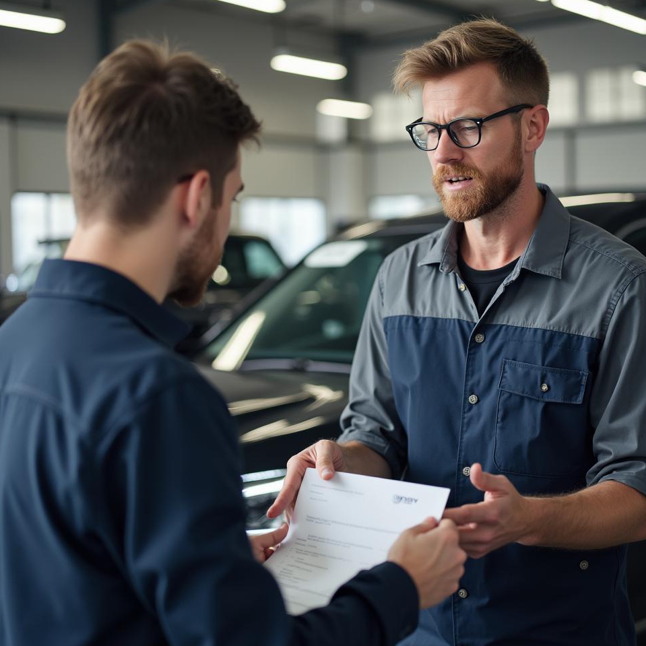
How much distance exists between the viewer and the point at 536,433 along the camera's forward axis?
1825 millimetres

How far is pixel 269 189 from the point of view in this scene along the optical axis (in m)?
19.3

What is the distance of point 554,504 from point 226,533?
2.58 ft

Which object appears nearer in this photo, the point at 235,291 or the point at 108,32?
the point at 235,291

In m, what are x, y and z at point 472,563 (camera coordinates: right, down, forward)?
(0.32, 0.51, 1.88)

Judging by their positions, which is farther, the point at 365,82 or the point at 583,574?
the point at 365,82

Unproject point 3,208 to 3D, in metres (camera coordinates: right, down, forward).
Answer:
(-5.35, -1.92, 14.94)

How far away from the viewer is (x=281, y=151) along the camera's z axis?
19574 mm

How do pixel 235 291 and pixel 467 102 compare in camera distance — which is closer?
pixel 467 102

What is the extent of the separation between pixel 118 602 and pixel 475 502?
1.00 meters

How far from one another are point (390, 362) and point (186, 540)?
3.66ft

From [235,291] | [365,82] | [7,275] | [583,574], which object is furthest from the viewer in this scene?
[365,82]

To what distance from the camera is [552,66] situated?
17928 mm

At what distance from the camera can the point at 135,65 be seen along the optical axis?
1224 mm

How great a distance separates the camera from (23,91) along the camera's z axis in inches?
594

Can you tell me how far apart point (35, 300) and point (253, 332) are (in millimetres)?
2535

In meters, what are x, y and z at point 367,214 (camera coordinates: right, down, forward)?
(1.05, -2.56, 20.94)

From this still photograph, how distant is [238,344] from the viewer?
3.72m

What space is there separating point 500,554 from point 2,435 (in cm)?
113

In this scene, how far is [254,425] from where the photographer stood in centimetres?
283

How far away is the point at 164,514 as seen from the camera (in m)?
1.05

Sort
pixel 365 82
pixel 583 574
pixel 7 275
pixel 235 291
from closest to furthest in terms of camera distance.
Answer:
pixel 583 574 → pixel 235 291 → pixel 7 275 → pixel 365 82

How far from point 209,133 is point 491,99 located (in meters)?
0.96
